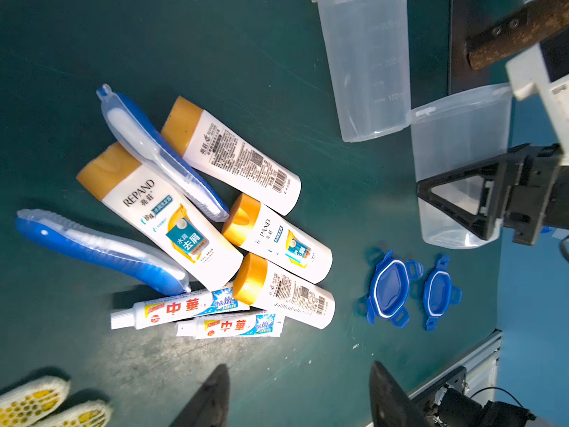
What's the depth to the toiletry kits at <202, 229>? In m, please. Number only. 0.190
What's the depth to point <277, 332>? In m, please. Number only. 0.246
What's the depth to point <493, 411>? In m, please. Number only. 0.356
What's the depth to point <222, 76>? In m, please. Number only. 0.216
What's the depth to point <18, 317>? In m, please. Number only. 0.162
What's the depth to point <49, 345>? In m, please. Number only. 0.169
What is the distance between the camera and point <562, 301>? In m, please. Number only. 0.466
